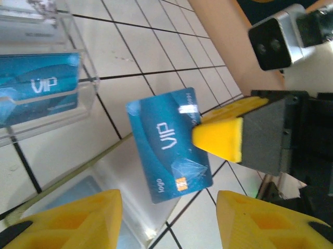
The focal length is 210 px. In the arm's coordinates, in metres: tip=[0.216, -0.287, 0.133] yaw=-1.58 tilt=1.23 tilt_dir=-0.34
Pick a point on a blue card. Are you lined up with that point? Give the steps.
Blue card: at (166, 140)
Spot straight below the gripper: (65, 232)
Offset right in the picture ≈ 0.025 m
Offset up in the picture ≈ 0.056 m
Picture right, in the arm's axes = (cos(yaw), sin(yaw)) = (cos(-1.58), sin(-1.58)) = (-0.009, -1.000)
Picture up, in the arm's axes = (-sin(yaw), cos(yaw)) = (1.000, -0.009)
Move = offset right × picture right + offset up × picture up = 0.025 × (-0.009, -1.000) + 0.056 × (1.000, -0.009) = (0.056, -0.026) m
New position = tip + move = (0.216, -0.287) + (0.056, -0.026) = (0.272, -0.313) m
Distance to move = √(0.056² + (-0.026)²) = 0.062 m
Lined up (within 0.02 m)? 0.062 ≥ 0.02, so no
